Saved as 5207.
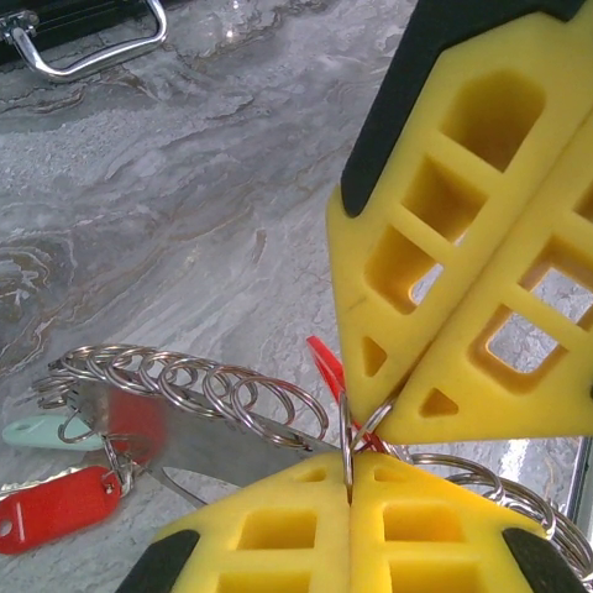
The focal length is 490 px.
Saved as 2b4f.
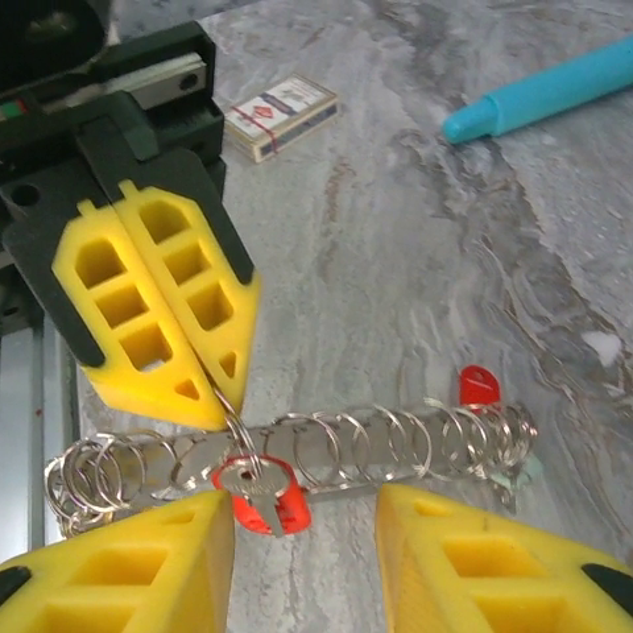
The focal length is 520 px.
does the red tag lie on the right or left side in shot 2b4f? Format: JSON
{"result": "right"}
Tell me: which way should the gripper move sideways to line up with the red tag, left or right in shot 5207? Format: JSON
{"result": "left"}
